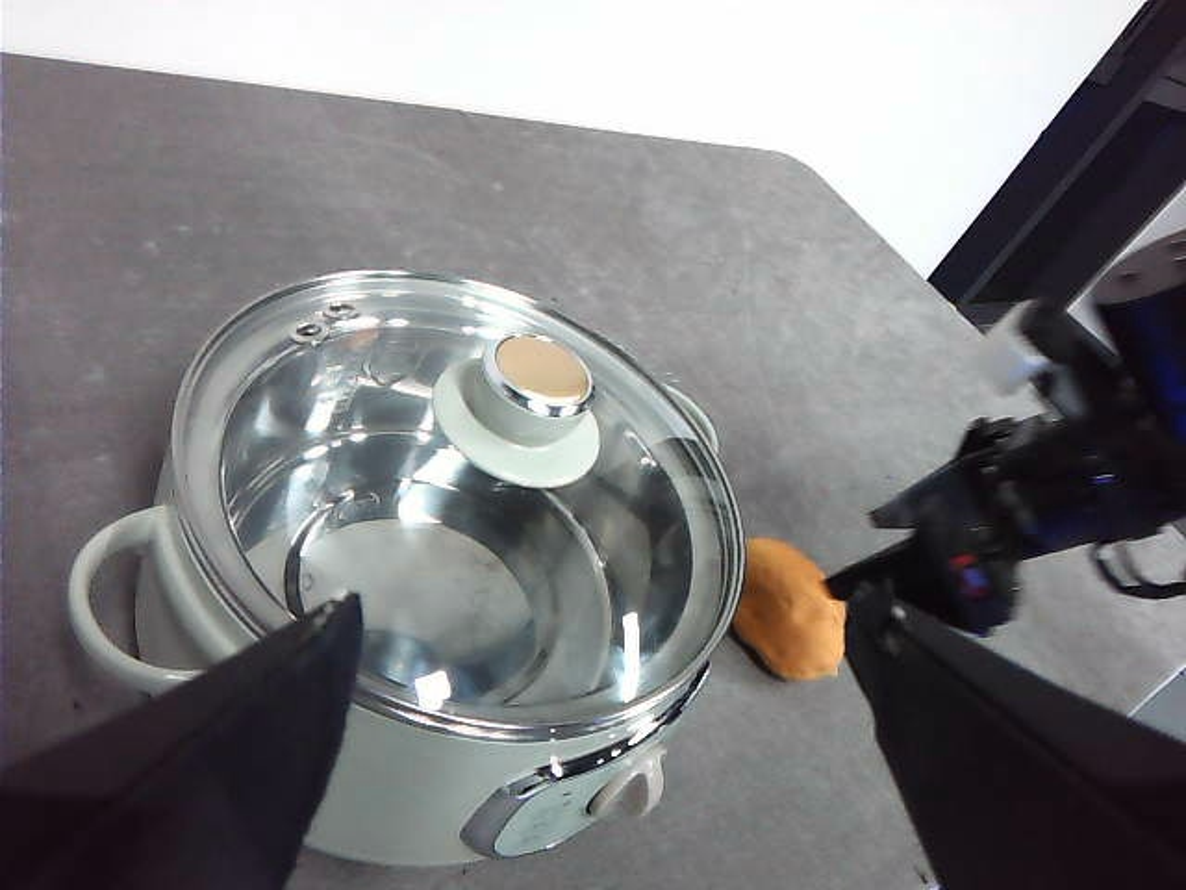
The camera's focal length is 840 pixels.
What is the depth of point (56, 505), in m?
0.415
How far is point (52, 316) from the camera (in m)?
0.490
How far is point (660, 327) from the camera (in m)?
0.731
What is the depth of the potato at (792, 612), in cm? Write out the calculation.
Physical size ≈ 7.6 cm
Edge pixels: (780, 678), (803, 554)
Apparent size = √((803 − 780)² + (678 − 554)²) = 126 px
Depth = focal length × physical size / apparent size = 840 × 7.6 / 126 = 50.7 cm
